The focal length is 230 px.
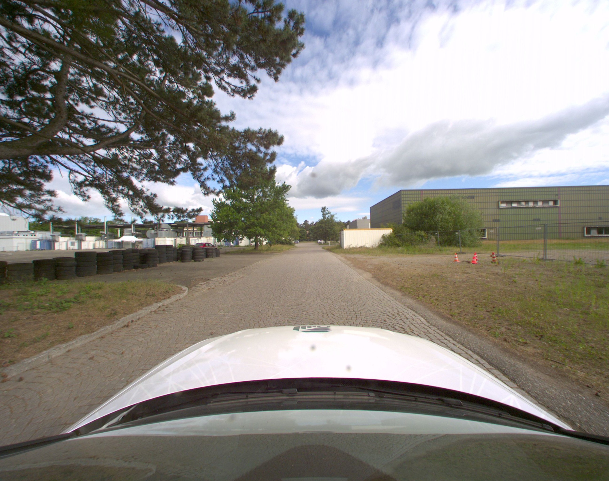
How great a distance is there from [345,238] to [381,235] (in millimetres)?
4555

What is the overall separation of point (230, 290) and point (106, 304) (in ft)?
10.0

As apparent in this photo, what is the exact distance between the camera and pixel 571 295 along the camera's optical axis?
525 cm

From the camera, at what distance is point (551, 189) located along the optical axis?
42077mm

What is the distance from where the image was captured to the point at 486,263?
1143cm

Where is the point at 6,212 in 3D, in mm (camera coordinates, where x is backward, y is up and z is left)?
(-6471, 749, 8573)

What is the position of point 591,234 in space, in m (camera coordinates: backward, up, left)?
(-41.71, 0.77, -51.80)

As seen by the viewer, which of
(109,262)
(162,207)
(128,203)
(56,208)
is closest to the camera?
(56,208)

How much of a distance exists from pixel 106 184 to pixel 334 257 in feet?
50.0

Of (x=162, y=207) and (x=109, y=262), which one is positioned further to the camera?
(x=109, y=262)

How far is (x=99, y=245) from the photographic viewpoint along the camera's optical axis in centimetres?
6509

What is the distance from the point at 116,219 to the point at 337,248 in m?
24.5

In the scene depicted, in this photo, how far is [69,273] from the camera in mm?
9815

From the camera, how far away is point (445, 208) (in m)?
26.5

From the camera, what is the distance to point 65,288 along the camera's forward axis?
18.7 ft

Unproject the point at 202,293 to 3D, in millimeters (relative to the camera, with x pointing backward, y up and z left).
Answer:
(-6997, -1653, 3273)

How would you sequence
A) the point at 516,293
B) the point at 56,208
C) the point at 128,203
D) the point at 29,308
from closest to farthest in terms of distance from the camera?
1. the point at 29,308
2. the point at 516,293
3. the point at 56,208
4. the point at 128,203

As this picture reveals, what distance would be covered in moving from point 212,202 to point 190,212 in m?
19.1

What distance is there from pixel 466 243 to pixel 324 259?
732 inches

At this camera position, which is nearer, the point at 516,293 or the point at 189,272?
the point at 516,293

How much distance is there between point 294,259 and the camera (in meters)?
18.2

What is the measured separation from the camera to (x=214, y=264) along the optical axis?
15027 mm

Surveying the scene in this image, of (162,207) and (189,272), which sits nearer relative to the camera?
(162,207)
